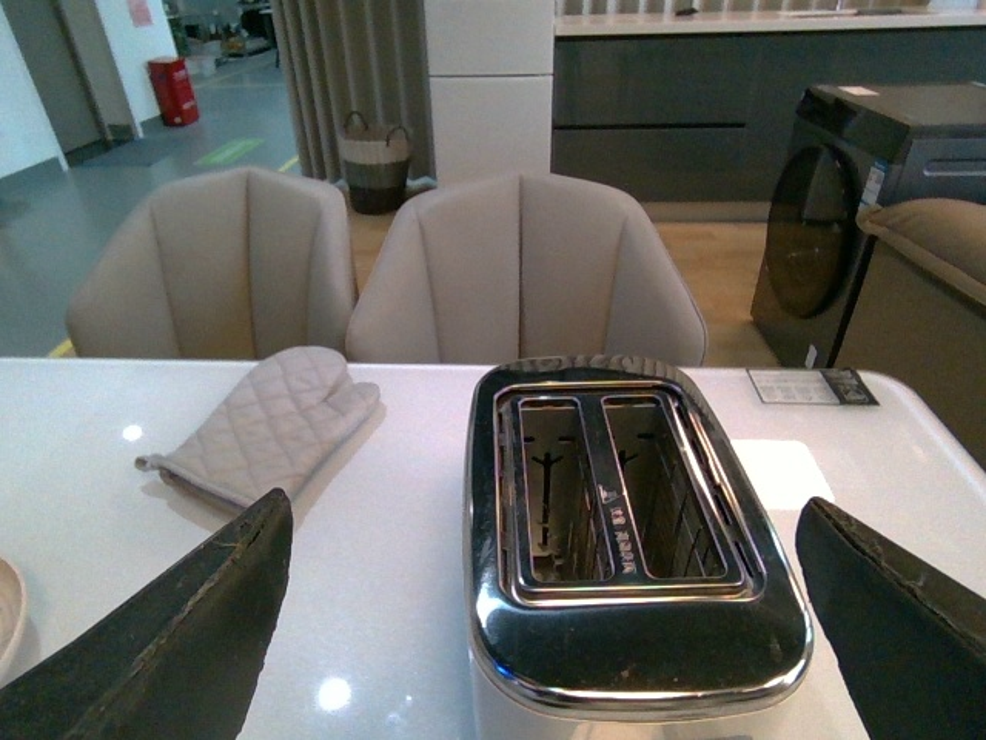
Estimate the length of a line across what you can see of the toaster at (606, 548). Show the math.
Physical span: about 15.1 cm
Edges: (464, 548), (780, 548)
Span in pixels = 780 - 464 = 316 px
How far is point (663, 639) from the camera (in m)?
0.25
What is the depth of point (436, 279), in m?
0.89
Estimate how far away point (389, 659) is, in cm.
44.9
